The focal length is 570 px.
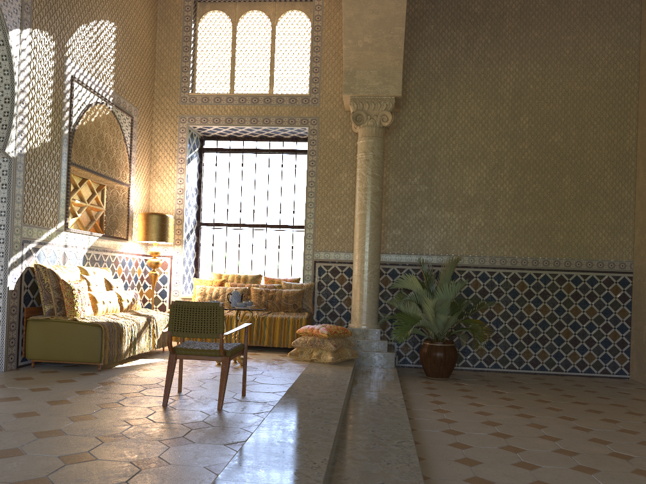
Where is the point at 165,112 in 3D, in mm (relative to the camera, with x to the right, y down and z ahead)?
(-3654, -3004, 13409)

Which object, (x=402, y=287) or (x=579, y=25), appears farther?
(x=579, y=25)

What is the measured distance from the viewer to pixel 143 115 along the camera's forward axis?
12.9 meters

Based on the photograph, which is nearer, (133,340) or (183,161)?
(133,340)

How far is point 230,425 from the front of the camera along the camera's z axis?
5.65 meters

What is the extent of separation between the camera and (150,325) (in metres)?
10.0

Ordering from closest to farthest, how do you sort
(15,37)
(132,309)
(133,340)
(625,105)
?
(15,37), (133,340), (132,309), (625,105)

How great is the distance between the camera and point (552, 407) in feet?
29.0

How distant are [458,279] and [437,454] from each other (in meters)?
6.78

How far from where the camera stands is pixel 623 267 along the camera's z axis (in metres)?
12.2

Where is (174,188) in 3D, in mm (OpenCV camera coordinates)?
(-3436, -1243, 13272)

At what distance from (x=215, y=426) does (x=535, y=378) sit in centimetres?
827

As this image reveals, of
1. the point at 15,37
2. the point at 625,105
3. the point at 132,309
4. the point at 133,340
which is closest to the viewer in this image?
the point at 15,37

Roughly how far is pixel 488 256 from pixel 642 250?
10.1 ft

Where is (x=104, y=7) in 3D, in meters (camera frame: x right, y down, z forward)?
(-4.15, -4.44, 11.06)

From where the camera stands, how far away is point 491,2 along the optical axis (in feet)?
42.3

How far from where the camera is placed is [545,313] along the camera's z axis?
12.3m

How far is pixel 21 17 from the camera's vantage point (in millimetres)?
8542

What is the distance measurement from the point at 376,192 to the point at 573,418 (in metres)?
5.81

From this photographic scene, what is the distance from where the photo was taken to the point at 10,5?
830 cm

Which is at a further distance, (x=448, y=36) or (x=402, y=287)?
(x=448, y=36)

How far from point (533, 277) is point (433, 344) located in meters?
3.07

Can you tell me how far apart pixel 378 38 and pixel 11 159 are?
23.1ft
